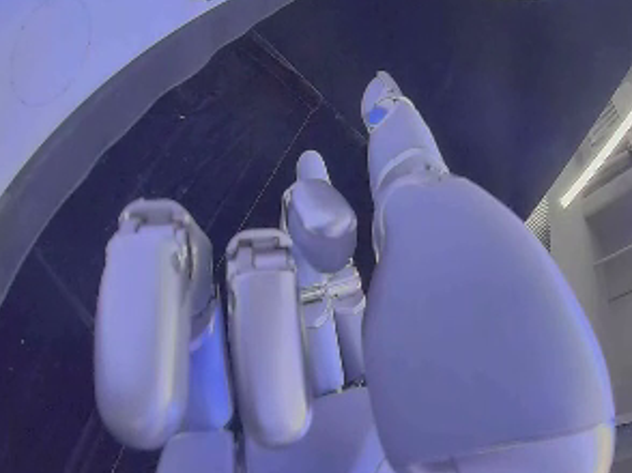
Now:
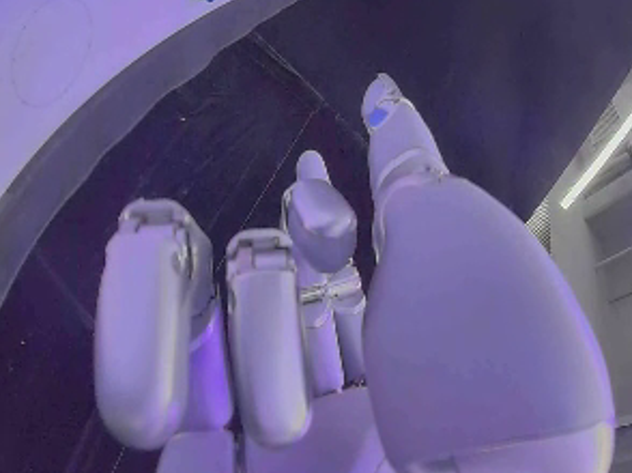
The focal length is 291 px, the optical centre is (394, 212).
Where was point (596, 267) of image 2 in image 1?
[595, 266]
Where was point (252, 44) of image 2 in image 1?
[251, 42]
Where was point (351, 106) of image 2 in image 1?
[350, 104]
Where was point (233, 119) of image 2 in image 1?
[232, 118]
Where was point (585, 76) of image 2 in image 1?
[585, 74]
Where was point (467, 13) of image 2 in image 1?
[466, 12]
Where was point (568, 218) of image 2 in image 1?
[568, 216]
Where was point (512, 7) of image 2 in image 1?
[511, 5]
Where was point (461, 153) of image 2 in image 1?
[461, 152]
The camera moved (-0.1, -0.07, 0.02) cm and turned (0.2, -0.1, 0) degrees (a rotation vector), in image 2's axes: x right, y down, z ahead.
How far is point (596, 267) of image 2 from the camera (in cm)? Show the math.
Same point in image 1: (595, 266)
Lens distortion: too large to triangulate
Depth by eye ≈ 247.0 cm
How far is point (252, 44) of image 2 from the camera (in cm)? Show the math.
Same point in image 1: (251, 42)
Lens distortion: too large to triangulate
Depth by eye ≈ 89.4 cm
